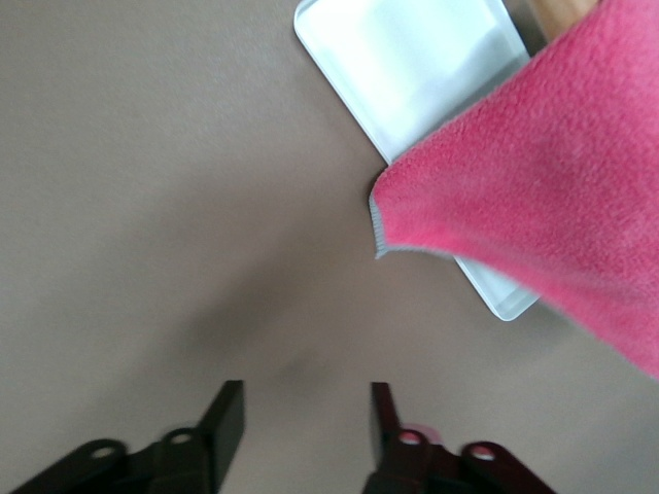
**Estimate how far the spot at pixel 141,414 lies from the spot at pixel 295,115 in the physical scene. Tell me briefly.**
distance from the spot at pixel 295,115 to the spot at pixel 141,414 is roughly 20.3 centimeters

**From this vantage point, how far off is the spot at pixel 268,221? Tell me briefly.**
The depth of the spot at pixel 268,221 is 23.3 centimeters.

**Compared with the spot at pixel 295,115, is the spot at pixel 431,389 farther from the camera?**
yes

